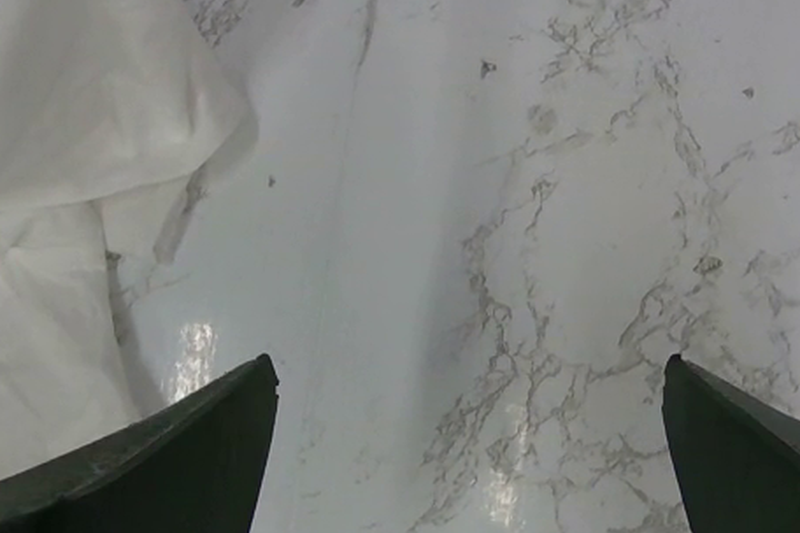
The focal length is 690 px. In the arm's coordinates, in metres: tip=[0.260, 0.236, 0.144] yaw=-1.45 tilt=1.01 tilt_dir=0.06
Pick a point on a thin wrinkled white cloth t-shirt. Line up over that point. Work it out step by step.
Thin wrinkled white cloth t-shirt: at (76, 97)
Spot straight below the gripper: (441, 378)
Error right in the image: about -0.127 m
Error up in the image: about 0.096 m
Image right, in the arm's axes = (cos(yaw), sin(yaw)) = (cos(-1.45), sin(-1.45)) = (0.121, -0.993)
Image up, in the arm's axes = (-sin(yaw), cos(yaw)) = (0.993, 0.121)
Move = error right * image right + error up * image up = -0.127 * (0.121, -0.993) + 0.096 * (0.993, 0.121) = (0.080, 0.138) m
Goal = tip + move = (0.260, 0.236) + (0.080, 0.138) = (0.340, 0.374) m
Distance to move = sqrt(0.080^2 + 0.138^2) = 0.160 m
Lined up before the move (within 0.02 m)? 0.160 >= 0.02, so no
